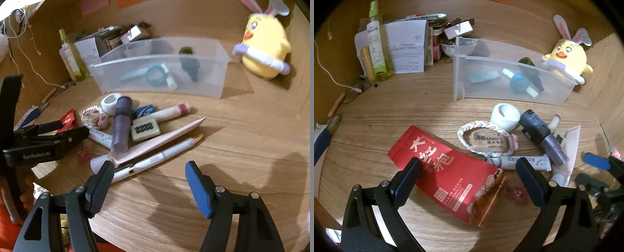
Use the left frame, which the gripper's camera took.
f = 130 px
Question: Does the camera see the point at (240,115) from a shorter distance than the point at (147,194)? (Y/N)
Answer: N.

Question: Which is the more faraway one, the point at (216,184) or the point at (209,184)? Answer in a sentence.
Answer: The point at (216,184) is the farther one.

Question: Of the point at (178,221) and the point at (136,90), which has the smaller depth? Tell me briefly.
Answer: the point at (178,221)

Question: How much distance separates the camera from the point at (148,174)? Tell me briefly.
Answer: Depth: 0.137 meters.

